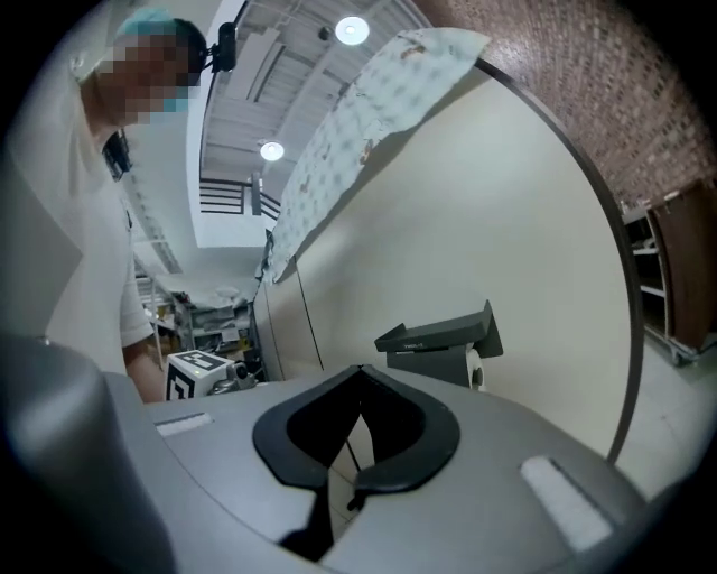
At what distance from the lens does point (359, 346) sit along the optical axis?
0.48m

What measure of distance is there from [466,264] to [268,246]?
131.2 cm

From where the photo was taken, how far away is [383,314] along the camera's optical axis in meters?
0.40

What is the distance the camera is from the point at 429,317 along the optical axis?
312mm

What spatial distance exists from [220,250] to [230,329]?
59.44 inches

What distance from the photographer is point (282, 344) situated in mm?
1126

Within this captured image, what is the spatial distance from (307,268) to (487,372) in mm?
666

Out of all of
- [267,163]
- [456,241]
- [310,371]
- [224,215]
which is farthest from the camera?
[267,163]

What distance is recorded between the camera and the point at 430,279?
0.30 m

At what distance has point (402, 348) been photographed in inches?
9.32

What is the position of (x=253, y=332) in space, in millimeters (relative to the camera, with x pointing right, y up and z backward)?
(-1460, -676, -2025)

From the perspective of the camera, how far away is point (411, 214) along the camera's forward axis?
0.32m

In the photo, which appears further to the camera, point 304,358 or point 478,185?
point 304,358

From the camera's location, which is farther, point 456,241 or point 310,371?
point 310,371

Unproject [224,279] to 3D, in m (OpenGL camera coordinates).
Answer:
(-2.763, 0.059, -2.879)

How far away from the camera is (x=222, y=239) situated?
2.24 metres

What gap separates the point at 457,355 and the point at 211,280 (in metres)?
4.01
